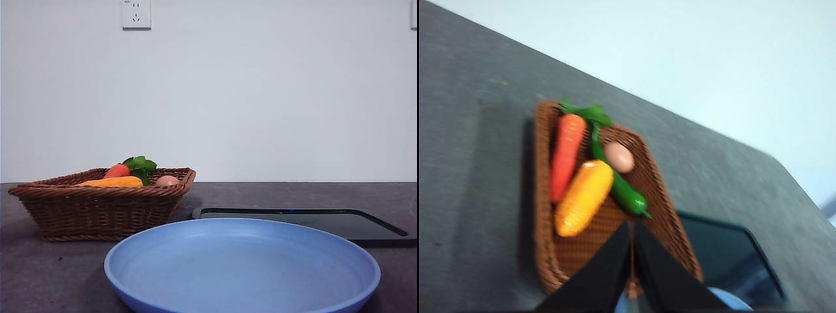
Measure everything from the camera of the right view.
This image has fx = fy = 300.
**Is the gripper pointing at the egg located at [619, 157] tightly enough, meaning within 40 mm? (Y/N)**
N

**Tell me the gap between the fingertips and the green pepper located at [622, 189].**
307 mm

**Test item: indicate whether the red-orange carrot located at [566, 156] is located left or right of the gripper.**
left

**100 mm forward along the gripper axis — would that still leave it short of the corn located at [583, 199]? (Y/N)**
Y

**What forward distance along the tool axis separates the fingertips from the red-orange carrot located at [566, 156]?**
266 mm

**how much to nudge the hand left or right for the corn located at [583, 199]**
left 58 mm

